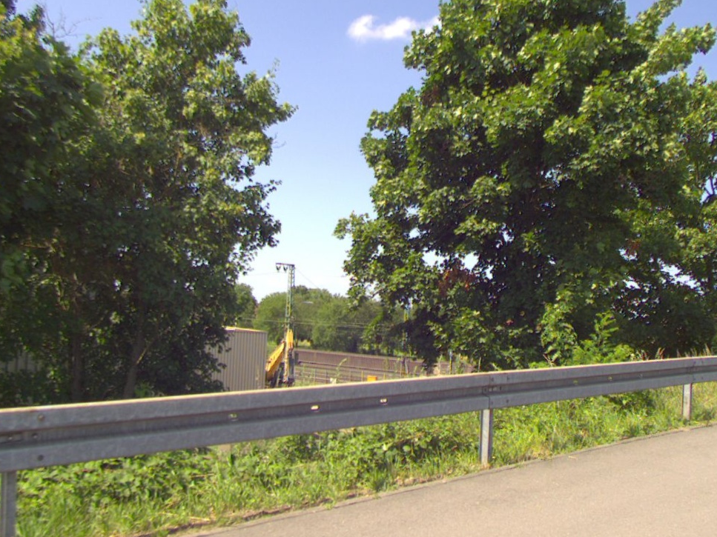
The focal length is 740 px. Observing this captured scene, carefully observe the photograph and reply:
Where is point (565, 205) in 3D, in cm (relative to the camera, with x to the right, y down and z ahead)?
(408, -119, 1476)

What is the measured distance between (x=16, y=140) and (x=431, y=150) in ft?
32.8

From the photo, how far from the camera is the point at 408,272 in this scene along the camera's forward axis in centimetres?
1651

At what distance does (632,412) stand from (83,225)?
6577 millimetres

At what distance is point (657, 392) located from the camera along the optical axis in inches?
383

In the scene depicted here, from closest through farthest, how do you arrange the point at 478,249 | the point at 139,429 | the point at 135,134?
1. the point at 135,134
2. the point at 478,249
3. the point at 139,429

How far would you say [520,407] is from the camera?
7933 millimetres

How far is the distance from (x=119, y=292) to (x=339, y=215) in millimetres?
8598

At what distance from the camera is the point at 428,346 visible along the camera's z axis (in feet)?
56.6

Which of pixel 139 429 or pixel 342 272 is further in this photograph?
pixel 139 429

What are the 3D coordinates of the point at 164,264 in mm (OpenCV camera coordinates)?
(-2098, -37, 7887)

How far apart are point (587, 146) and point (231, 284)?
7964 millimetres

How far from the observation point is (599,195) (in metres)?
14.3

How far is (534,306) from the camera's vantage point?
15648 millimetres

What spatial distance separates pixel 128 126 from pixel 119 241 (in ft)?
3.73

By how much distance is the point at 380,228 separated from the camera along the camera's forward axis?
17.8 metres

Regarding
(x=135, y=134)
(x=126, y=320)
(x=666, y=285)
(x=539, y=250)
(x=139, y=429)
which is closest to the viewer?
(x=135, y=134)

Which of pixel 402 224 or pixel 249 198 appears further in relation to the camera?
pixel 402 224

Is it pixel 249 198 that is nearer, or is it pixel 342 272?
pixel 249 198

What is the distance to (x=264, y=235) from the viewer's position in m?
10.00

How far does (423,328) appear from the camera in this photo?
57.8ft

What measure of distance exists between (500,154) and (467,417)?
9430 millimetres

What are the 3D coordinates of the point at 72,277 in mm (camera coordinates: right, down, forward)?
(-3341, 98, 8487)
